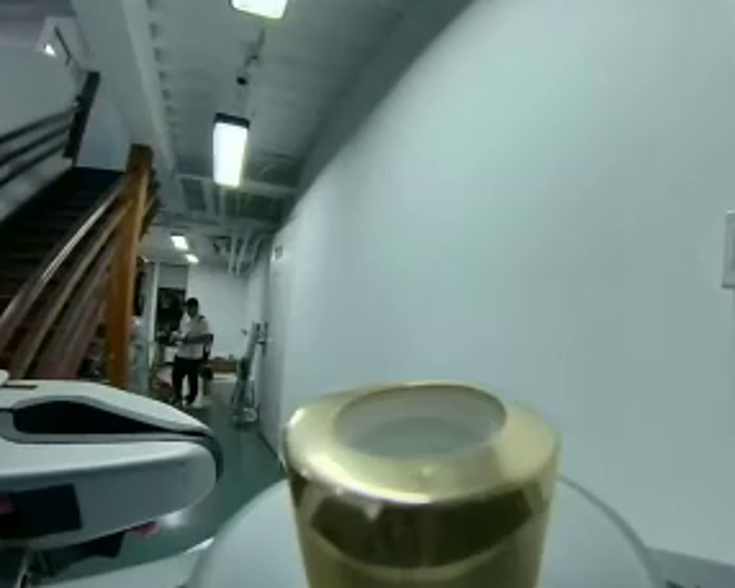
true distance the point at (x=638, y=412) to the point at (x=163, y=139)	11ft
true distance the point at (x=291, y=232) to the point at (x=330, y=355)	6ft
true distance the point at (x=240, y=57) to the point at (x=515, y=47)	6ft
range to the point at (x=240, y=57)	7ft
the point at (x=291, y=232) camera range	11ft
